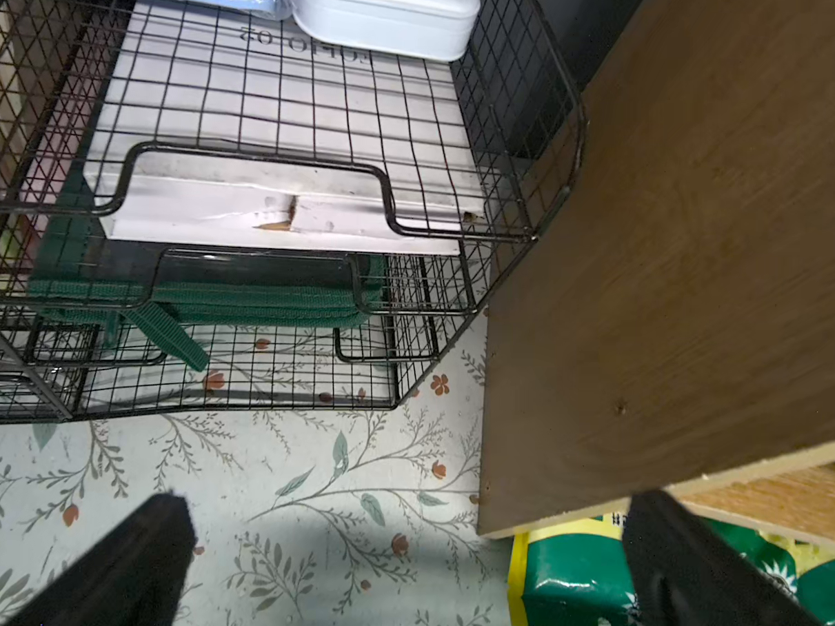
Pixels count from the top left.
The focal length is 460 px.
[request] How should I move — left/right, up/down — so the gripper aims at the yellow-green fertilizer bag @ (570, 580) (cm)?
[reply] right 10.6, down 21.7
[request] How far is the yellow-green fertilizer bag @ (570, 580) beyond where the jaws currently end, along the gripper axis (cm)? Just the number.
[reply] 11.0
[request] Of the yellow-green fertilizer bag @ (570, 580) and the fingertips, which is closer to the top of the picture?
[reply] the fingertips
